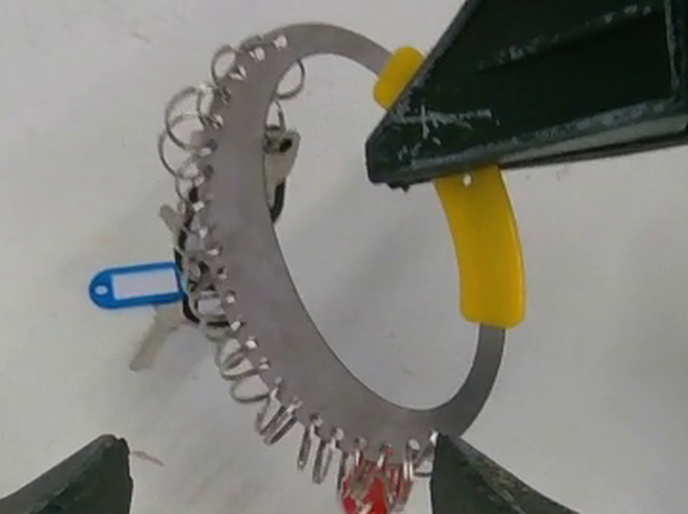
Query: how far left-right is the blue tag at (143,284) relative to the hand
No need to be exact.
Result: About 3 in left.
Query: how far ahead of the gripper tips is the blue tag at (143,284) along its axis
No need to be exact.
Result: Approximately 7 in.
